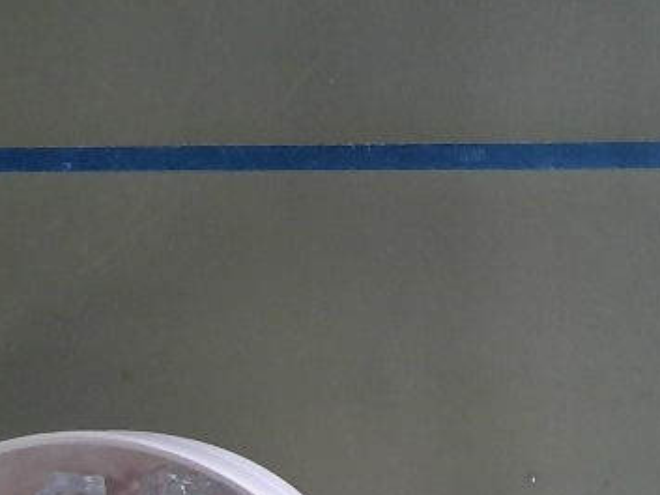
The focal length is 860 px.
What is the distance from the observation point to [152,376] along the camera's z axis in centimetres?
37.0

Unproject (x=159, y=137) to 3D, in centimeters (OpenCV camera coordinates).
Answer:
(-6.9, -4.5, 36.8)

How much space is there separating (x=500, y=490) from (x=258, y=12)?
0.215 meters

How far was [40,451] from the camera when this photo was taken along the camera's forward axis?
283mm

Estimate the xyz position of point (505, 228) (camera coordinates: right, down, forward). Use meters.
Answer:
(0.069, -0.007, 0.336)

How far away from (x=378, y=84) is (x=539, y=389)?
0.447 feet

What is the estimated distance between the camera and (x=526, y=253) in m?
0.334

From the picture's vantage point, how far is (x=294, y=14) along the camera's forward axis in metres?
0.355

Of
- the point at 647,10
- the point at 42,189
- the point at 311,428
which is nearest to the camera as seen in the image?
the point at 647,10

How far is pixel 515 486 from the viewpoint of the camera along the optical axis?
33.5cm

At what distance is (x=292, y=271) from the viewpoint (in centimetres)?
35.6

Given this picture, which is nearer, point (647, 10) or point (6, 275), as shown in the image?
point (647, 10)

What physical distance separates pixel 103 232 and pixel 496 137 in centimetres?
16.8

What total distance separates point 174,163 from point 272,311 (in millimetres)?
73

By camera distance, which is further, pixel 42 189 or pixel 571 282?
pixel 42 189

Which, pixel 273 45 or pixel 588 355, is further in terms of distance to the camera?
pixel 273 45

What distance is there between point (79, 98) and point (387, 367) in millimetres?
170

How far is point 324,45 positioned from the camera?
352 millimetres

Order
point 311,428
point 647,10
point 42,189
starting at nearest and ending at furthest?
point 647,10 → point 311,428 → point 42,189

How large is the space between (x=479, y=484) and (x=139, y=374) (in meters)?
0.150

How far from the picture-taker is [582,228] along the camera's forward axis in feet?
1.080

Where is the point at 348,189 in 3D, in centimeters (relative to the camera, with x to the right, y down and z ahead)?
(0.8, -2.3, 35.0)

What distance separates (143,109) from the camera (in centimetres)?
37.0
